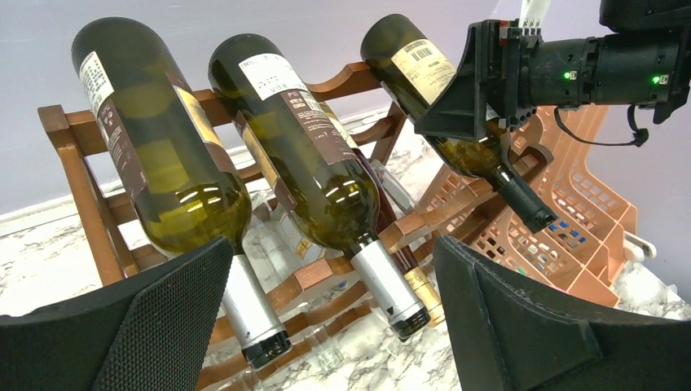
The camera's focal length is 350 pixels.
Distance from the jaw tips to the wine rack @ (466, 199) along the approach axis? 13.4 centimeters
whats the distance to the dark green wine bottle @ (409, 64) from the gripper fingers 29.8 centimeters
Work out how far left or right the wine rack @ (466, 199) is from the claw. right 12.1 centimeters
